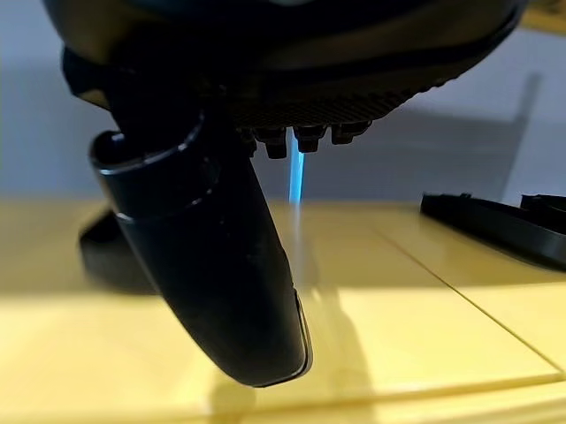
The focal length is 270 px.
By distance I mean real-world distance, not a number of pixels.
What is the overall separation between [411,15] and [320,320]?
0.616ft

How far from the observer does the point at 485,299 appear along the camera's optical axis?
0.226 m

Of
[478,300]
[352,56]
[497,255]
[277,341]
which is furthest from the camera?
[497,255]

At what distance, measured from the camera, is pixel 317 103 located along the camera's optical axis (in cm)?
6.5

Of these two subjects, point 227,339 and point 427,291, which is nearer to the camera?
point 227,339

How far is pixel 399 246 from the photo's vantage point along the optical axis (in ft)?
1.134

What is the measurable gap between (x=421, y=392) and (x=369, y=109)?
15.7cm

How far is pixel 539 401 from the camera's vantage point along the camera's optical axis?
138mm

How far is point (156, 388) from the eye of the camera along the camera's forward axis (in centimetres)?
14.4

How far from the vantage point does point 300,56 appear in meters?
0.048

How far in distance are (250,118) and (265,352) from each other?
2.53 inches

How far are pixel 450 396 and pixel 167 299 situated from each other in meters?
0.164

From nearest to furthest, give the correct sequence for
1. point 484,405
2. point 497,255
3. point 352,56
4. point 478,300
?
point 352,56 < point 484,405 < point 478,300 < point 497,255

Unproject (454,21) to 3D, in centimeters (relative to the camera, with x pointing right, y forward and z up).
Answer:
(2.9, 4.4, 3.3)

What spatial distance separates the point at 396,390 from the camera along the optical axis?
0.147 meters

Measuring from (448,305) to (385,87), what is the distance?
220mm

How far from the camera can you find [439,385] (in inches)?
5.90

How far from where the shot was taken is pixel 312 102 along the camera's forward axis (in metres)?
0.063

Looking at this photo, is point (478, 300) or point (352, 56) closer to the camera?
point (352, 56)

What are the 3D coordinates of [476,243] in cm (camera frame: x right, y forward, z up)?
(26.2, 35.8, -3.2)

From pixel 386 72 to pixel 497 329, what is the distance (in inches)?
8.78

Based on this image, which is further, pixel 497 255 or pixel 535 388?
pixel 497 255

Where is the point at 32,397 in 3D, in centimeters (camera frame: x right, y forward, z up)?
(-13.1, 13.3, -9.2)
